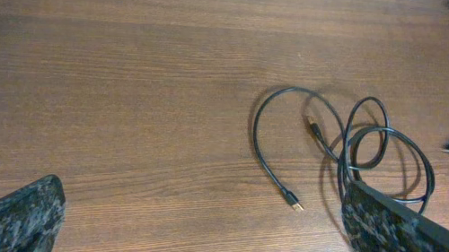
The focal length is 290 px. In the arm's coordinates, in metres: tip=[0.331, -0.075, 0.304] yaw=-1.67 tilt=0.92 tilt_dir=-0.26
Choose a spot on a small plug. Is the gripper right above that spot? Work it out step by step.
Small plug: at (294, 204)
Going straight down, the gripper lands at: (157, 220)
Gap right in the image ≈ 0.193 m
Gap up in the image ≈ 0.024 m
Image right, in the arm's axes = (cos(yaw), sin(yaw)) = (cos(-1.67), sin(-1.67)) = (-0.099, -0.995)
Image up, in the arm's axes = (-sin(yaw), cos(yaw)) = (0.995, -0.099)
Move = gap right × image right + gap up × image up = 0.193 × (-0.099, -0.995) + 0.024 × (0.995, -0.099) = (0.005, -0.194) m
New position = tip + move = (0.331, -0.075) + (0.005, -0.194) = (0.336, -0.269) m
Length of the move = √(0.005² + (-0.194)²) = 0.194 m
Lined up (within 0.02 m)? 0.194 ≥ 0.02, so no
